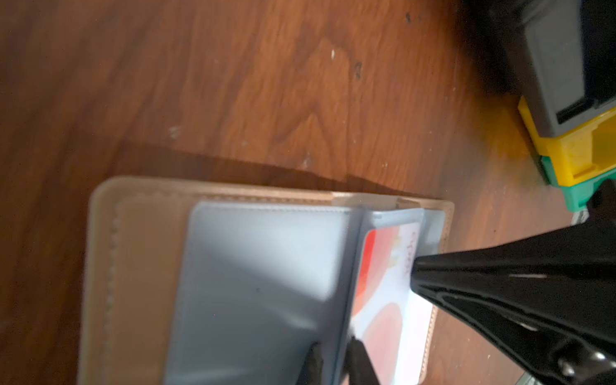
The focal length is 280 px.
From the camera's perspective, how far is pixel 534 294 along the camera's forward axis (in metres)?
0.098

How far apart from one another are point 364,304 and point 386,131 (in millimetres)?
69

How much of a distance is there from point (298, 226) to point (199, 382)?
47mm

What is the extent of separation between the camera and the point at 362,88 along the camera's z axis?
99 mm

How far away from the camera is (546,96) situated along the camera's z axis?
136 mm

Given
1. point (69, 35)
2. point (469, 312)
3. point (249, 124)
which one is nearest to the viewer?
point (69, 35)

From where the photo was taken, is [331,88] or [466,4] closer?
[331,88]

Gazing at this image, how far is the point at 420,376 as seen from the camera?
174 millimetres

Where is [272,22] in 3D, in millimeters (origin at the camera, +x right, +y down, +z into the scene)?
(-9, -42, 75)

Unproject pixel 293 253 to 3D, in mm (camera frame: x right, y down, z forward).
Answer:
(-4, 19, 91)

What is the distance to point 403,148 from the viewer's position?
0.396ft

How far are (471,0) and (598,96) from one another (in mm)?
101

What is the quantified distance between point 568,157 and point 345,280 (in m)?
0.211

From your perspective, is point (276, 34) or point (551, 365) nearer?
point (276, 34)

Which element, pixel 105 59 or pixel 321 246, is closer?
pixel 105 59

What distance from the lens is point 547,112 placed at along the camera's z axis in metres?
0.146

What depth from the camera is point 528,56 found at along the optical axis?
0.112 metres

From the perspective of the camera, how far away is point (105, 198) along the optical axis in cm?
6.1

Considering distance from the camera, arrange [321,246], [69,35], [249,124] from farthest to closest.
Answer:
[321,246], [249,124], [69,35]

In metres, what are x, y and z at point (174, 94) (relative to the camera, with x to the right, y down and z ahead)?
(-0.029, -0.020, 0.065)

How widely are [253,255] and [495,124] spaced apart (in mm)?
190

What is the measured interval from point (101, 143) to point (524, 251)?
0.146 m

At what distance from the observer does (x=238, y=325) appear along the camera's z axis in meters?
0.082
